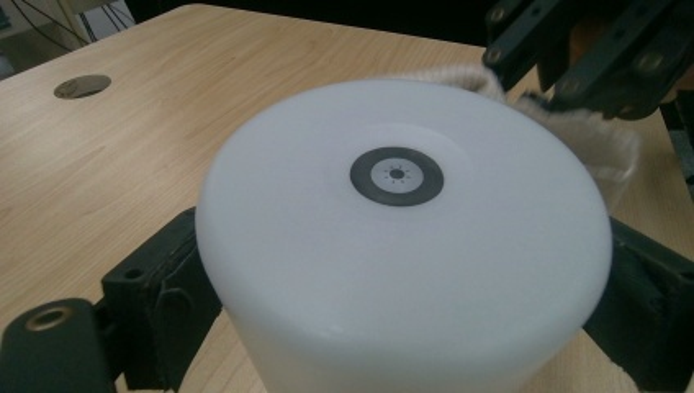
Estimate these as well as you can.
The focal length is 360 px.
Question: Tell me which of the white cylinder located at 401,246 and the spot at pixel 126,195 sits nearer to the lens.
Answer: the white cylinder located at 401,246

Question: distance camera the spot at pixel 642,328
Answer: around 6.3 centimetres

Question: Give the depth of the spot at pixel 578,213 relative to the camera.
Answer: around 6.2 centimetres

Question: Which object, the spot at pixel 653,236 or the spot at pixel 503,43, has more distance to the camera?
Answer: the spot at pixel 653,236

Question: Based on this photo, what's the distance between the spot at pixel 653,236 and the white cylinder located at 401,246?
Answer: around 23.9 centimetres

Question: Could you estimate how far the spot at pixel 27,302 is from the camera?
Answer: around 18.4 centimetres

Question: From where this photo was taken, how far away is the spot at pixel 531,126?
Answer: around 7.6 centimetres

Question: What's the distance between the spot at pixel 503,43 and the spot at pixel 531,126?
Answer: around 8.6 centimetres

